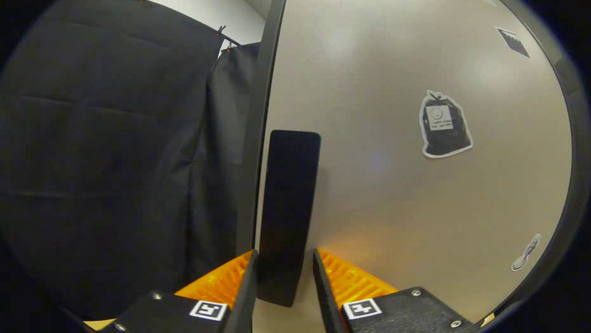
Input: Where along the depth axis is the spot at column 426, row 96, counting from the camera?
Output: around 0.123 m
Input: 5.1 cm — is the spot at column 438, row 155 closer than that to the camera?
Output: nope
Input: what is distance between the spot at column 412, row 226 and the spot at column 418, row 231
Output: around 0.007 m
